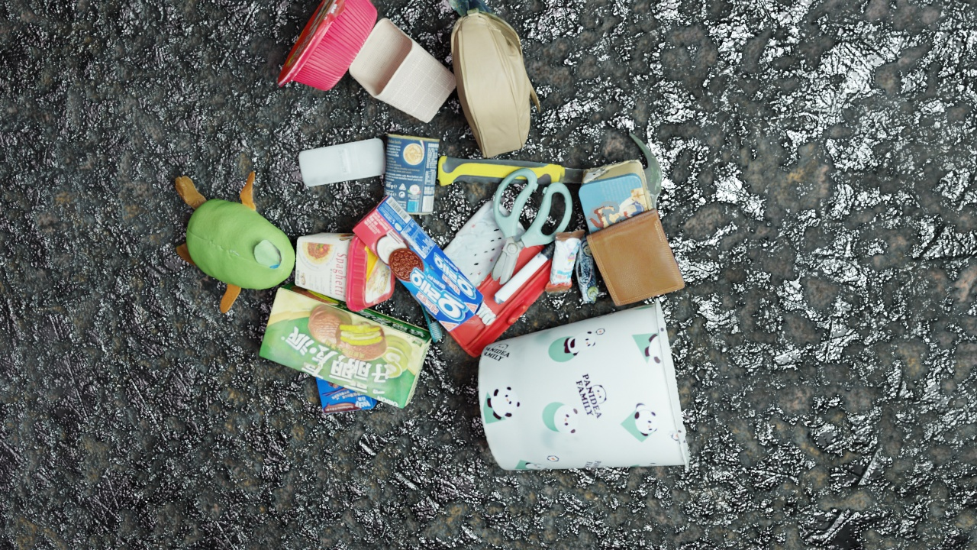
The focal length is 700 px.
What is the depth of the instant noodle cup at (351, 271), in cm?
105.1
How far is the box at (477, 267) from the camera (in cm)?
105.9
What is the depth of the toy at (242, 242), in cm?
106.3
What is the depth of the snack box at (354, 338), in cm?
106.4
